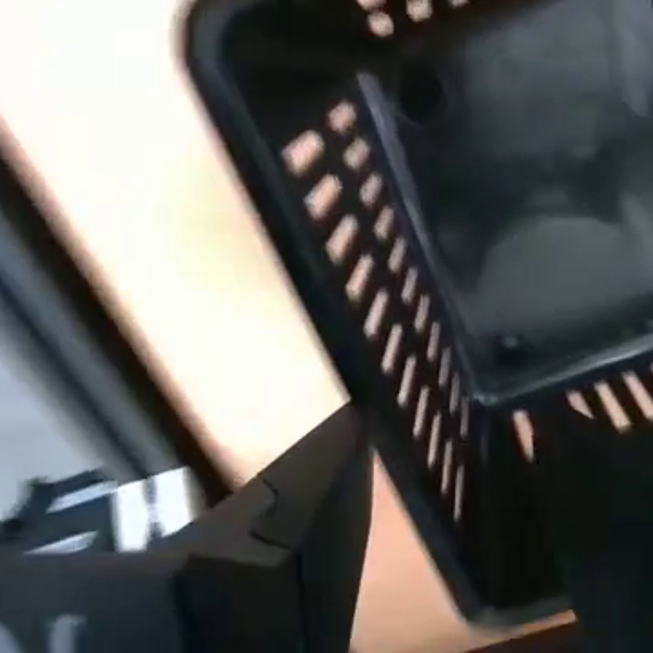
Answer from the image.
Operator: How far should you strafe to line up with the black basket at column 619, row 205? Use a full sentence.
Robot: To line the gripper up with the black basket, it needs to move 3.7 cm to the right.
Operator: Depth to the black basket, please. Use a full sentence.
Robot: The camera is separated from the black basket by 13.1 cm.
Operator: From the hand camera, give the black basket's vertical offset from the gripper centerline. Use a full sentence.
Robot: The up/down offset of the black basket from the tool axis, in the end effector's frame, is 3.5 cm up.
